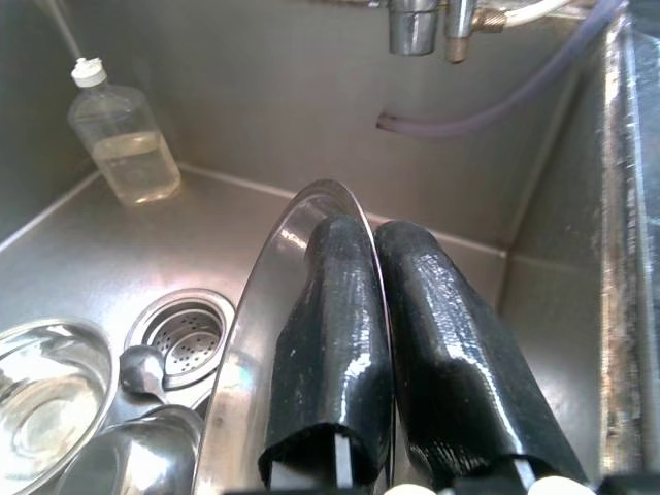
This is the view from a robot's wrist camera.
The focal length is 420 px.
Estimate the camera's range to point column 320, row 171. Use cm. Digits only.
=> 43.7
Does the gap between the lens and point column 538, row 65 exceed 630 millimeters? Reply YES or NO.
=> NO
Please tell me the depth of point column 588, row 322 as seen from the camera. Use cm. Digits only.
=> 12.6
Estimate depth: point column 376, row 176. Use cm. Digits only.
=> 40.7
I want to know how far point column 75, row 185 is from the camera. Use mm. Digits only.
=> 527
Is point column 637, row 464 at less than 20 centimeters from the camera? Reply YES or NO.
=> YES
